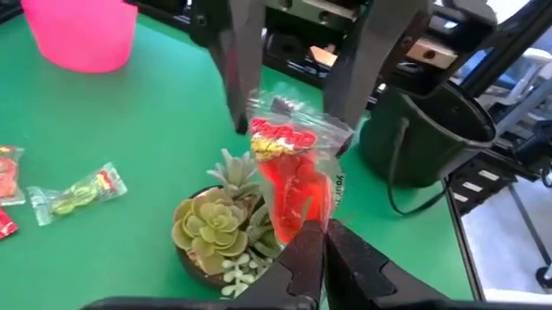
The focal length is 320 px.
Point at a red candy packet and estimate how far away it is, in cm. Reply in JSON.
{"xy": [300, 137], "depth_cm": 11.1}
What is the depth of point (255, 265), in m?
0.26
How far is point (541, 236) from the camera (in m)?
2.10
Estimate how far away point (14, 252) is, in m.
0.27
